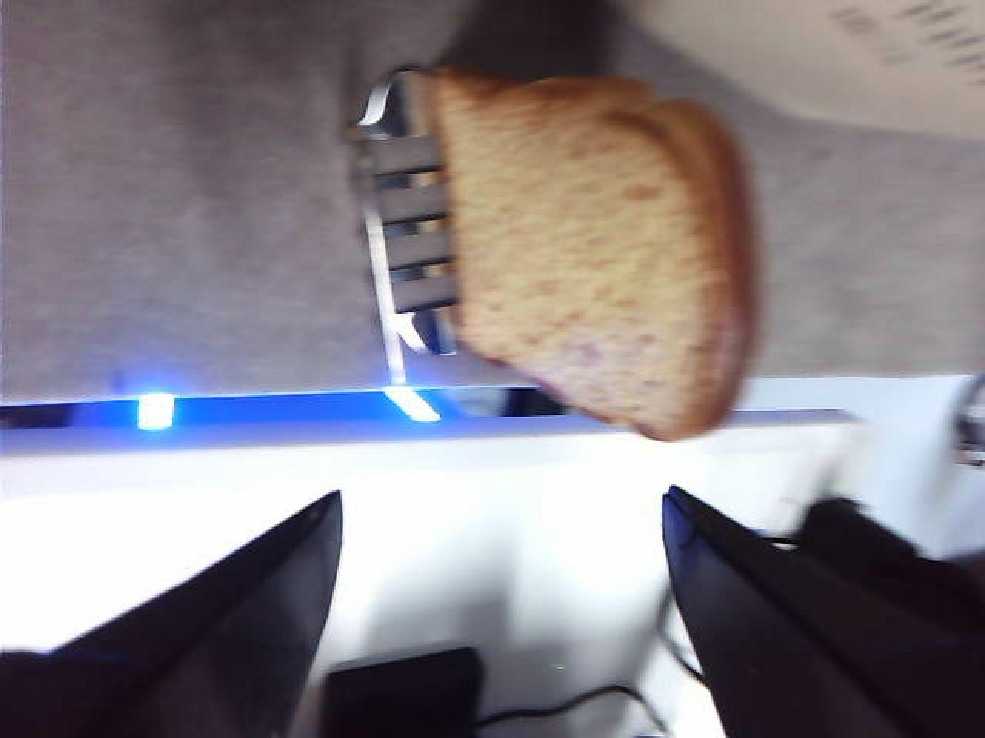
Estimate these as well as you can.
the bread near (601,248) depth (centimetres) = 21.2
the rack near (404,216) left or right of hand = left
TCP correction for the bread near (601,248) (centimetres) = right: 3.0, up: 3.2
fingers to the rack near (404,216) forward along the gripper's pointing direction (centimetres) = 17.1
